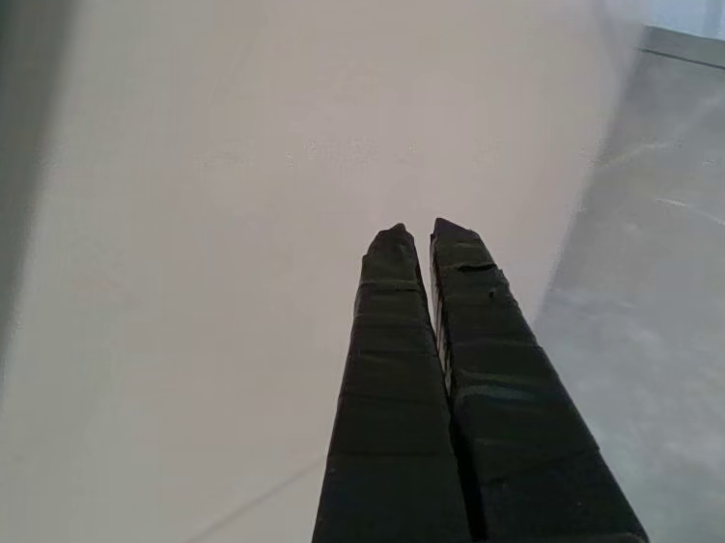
Q: i need the depth for the spot at (x=273, y=301)
A: 27.7 centimeters B: 50.1 centimeters C: 15.4 centimeters
A: A
Q: The spot at (x=627, y=138) or the spot at (x=369, y=155): which one is farther away from the camera?
A: the spot at (x=369, y=155) B: the spot at (x=627, y=138)
A: B
Q: what is distance of the spot at (x=235, y=110) to the camera
A: 21.0 centimeters B: 33.1 centimeters
A: A
Q: At what distance from the camera does the spot at (x=638, y=175) appear?
A: 134.6 centimeters B: 42.5 centimeters C: 239.4 centimeters D: 75.7 centimeters
A: D
Q: At what distance from the camera does the spot at (x=252, y=345) appear?
A: 109.5 centimeters B: 14.0 centimeters C: 55.1 centimeters D: 27.8 centimeters
A: D
Q: How far into the scene is the spot at (x=334, y=128), counting from the camera?
A: 26.4 centimeters B: 15.3 centimeters
A: A
